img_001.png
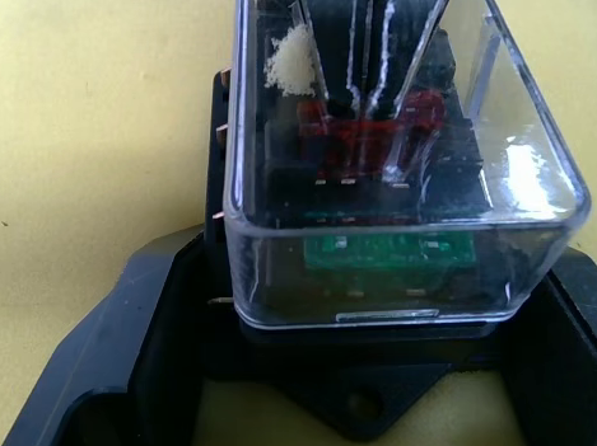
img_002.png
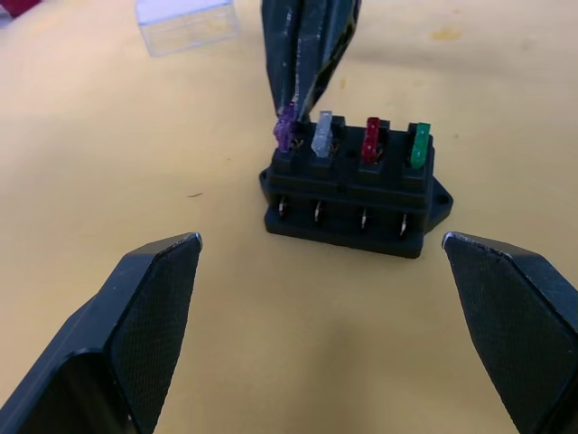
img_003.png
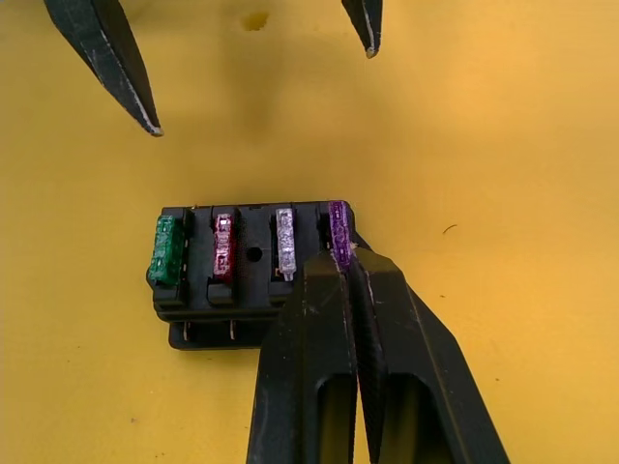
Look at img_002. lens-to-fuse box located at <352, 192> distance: 0.130 m
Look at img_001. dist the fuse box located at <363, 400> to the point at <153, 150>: 0.071 m
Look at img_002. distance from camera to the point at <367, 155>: 0.127 m
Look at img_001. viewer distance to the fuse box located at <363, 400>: 0.076 m
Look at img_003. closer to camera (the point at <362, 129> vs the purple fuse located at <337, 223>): The purple fuse located at <337, 223>
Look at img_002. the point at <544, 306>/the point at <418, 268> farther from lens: The point at <418, 268>
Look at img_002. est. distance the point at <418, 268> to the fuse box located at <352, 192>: 0.041 m
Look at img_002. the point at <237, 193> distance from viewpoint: 0.169 m
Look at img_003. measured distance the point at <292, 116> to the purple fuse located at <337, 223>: 0.073 m
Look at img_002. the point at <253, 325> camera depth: 0.125 m
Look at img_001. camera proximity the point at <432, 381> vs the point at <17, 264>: The point at <432, 381>
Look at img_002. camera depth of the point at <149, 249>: 0.080 m
